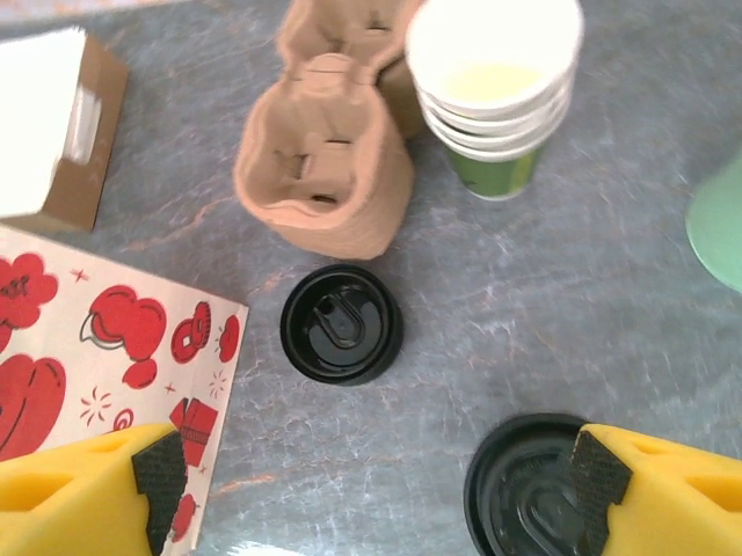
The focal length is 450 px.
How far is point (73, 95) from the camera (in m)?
0.467
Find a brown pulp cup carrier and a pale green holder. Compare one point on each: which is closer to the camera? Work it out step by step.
Brown pulp cup carrier: pixel (322, 173), depth ≈ 33.9 cm
Pale green holder: pixel (714, 214), depth ≈ 29.9 cm
Comparison: 29.9 < 33.9
Closer to the camera: pale green holder
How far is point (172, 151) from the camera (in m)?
0.490
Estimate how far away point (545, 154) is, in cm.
38.2
